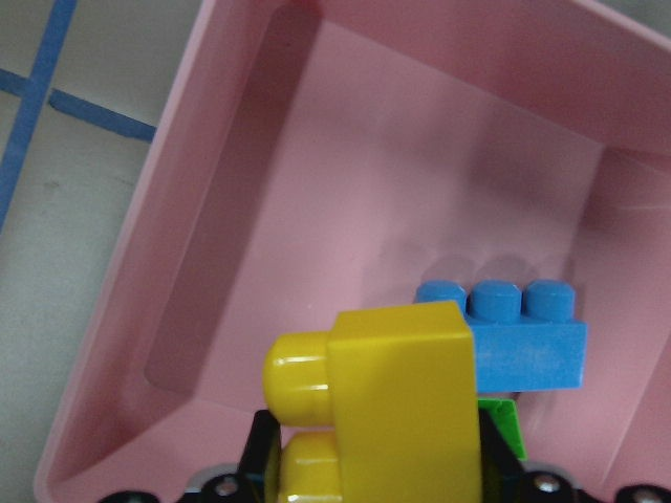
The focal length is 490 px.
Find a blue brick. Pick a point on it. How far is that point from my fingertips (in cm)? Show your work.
Where the fingertips would meet: at (375, 427), depth: about 16.0 cm
Blue brick: at (529, 340), depth: about 26.4 cm
Forward = object depth - fingertip depth = 26.4 - 16.0 = 10.4 cm
Right of the fingertips: about 9.1 cm
Down from the fingertips: about -1.1 cm
Straight-line distance = sqrt(forward^2 + right^2 + down^2) = sqrt(10.4^2 + 9.1^2 + (-1.1)^2) = 13.9 cm
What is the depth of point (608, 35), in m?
0.185
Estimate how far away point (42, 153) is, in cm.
25.0
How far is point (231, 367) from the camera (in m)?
0.277
